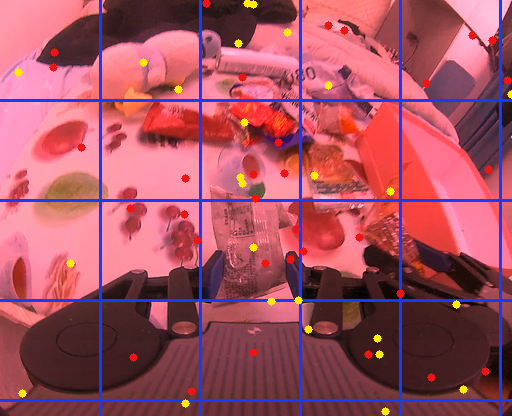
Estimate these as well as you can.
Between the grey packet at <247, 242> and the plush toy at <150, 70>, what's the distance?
32.3 cm.

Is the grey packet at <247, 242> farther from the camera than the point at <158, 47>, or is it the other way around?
The point at <158, 47>.

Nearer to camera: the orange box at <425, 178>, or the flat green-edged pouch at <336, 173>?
The orange box.

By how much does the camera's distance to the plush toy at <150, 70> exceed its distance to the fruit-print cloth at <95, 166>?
4.3 cm.

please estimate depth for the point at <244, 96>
39.1 cm.

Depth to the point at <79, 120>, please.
30.6 cm.

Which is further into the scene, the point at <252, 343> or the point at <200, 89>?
The point at <200, 89>.

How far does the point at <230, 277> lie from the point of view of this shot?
14.8 cm.

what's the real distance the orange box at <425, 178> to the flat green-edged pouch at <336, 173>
15.2 cm.

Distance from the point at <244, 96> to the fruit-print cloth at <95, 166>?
26.9 cm.

